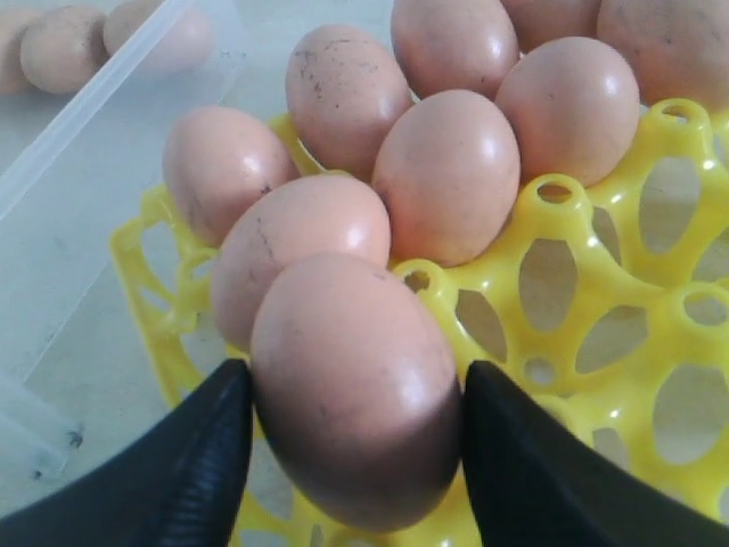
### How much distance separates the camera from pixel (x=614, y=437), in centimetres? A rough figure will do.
Pixel (x=614, y=437) sits about 14 centimetres away.

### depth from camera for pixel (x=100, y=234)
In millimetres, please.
Approximately 240 millimetres.

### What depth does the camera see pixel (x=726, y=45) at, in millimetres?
Depth: 171 millimetres.

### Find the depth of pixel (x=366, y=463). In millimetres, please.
Looks like 99 millimetres.

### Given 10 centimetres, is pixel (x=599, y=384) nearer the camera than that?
No.

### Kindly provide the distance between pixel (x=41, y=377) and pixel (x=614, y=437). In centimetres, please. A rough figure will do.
It comes to 20 centimetres.

